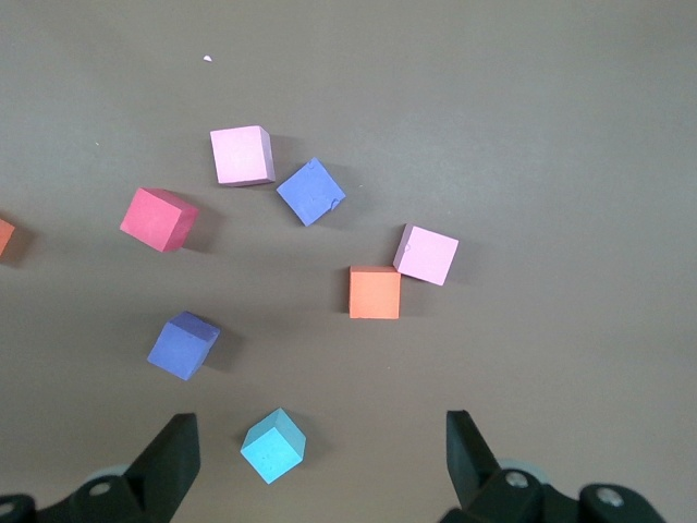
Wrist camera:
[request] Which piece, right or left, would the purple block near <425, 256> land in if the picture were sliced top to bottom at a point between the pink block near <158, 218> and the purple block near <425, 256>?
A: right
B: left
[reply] A
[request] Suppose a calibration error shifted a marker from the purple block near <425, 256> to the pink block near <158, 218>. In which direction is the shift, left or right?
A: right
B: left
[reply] B
